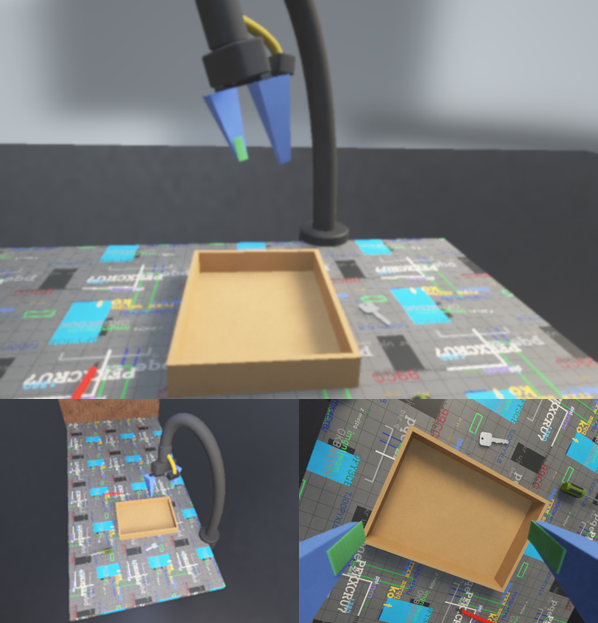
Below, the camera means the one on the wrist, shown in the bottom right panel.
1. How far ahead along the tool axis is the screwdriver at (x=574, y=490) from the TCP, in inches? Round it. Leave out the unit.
8
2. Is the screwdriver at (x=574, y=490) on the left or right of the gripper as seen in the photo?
right
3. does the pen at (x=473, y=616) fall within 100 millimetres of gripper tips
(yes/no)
no
